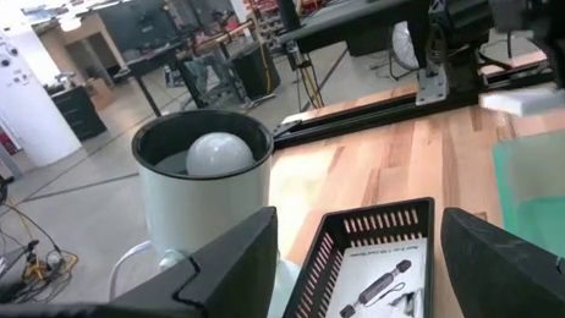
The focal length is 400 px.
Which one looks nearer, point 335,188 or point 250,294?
point 250,294

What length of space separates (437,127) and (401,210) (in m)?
0.254

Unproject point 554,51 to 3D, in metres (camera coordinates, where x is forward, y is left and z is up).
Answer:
(0.354, -0.263, 0.104)

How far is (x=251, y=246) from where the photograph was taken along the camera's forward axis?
0.266 ft

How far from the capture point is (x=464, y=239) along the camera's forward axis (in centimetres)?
8.7

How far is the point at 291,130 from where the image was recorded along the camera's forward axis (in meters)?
0.818

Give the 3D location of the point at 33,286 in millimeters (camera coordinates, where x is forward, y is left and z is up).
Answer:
(2552, 1492, -772)

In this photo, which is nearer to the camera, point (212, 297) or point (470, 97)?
point (212, 297)

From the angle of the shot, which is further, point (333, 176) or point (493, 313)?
point (333, 176)

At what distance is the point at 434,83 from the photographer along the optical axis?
66.9 cm

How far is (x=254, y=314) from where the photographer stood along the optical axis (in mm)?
84

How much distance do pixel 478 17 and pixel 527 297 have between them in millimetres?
571

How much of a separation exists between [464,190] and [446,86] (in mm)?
251

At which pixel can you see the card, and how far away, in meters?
(524, 104), 0.378 meters

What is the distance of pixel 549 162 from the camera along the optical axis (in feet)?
1.305

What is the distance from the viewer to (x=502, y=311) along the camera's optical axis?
73mm

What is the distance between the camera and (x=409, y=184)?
1.676ft

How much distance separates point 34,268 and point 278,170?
2.505m
